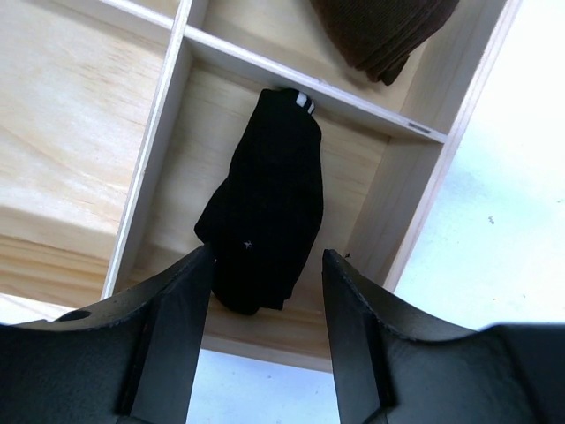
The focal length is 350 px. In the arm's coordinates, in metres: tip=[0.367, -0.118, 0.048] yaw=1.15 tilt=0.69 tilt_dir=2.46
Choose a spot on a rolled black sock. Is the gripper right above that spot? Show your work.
Rolled black sock: at (266, 203)
Spot straight below the gripper: (266, 252)
Gap right in the picture ≈ 0.000 m
Gap up in the picture ≈ 0.022 m
Picture right, in the arm's axes = (cos(yaw), sin(yaw)) = (cos(1.15), sin(1.15)) = (0.408, 0.913)
Picture up, in the arm's axes = (-sin(yaw), cos(yaw)) = (-0.913, 0.408)
Move = gap right × picture right + gap up × picture up = 0.000 × (0.408, 0.913) + 0.022 × (-0.913, 0.408) = (-0.020, 0.009) m
New position = tip + move = (0.367, -0.118) + (-0.020, 0.009) = (0.347, -0.109) m
Distance to move = √((-0.020)² + 0.009²) = 0.022 m
Lined up (within 0.02 m)? 0.022 ≥ 0.02, so no
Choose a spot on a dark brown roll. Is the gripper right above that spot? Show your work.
Dark brown roll: at (388, 30)
Spot straight below the gripper: (266, 252)
Gap right in the picture ≈ 0.041 m
Gap up in the picture ≈ 0.087 m
Picture right, in the arm's axes = (cos(yaw), sin(yaw)) = (cos(1.15), sin(1.15)) = (0.408, 0.913)
Picture up, in the arm's axes = (-sin(yaw), cos(yaw)) = (-0.913, 0.408)
Move = gap right × picture right + gap up × picture up = 0.041 × (0.408, 0.913) + 0.087 × (-0.913, 0.408) = (-0.063, 0.073) m
New position = tip + move = (0.367, -0.118) + (-0.063, 0.073) = (0.304, -0.045) m
Distance to move = √((-0.063)² + 0.073²) = 0.096 m
Lined up (within 0.02 m)? 0.096 ≥ 0.02, so no
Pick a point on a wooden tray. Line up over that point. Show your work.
Wooden tray: at (80, 142)
Spot straight below the gripper: (266, 252)
Gap right in the picture ≈ -0.080 m
Gap up in the picture ≈ 0.046 m
Picture right, in the arm's axes = (cos(yaw), sin(yaw)) = (cos(1.15), sin(1.15)) = (0.408, 0.913)
Picture up, in the arm's axes = (-sin(yaw), cos(yaw)) = (-0.913, 0.408)
Move = gap right × picture right + gap up × picture up = -0.080 × (0.408, 0.913) + 0.046 × (-0.913, 0.408) = (-0.075, -0.054) m
New position = tip + move = (0.367, -0.118) + (-0.075, -0.054) = (0.292, -0.172) m
Distance to move = √((-0.075)² + (-0.054)²) = 0.092 m
Lined up already (within 0.02 m)? 0.092 ≥ 0.02, so no
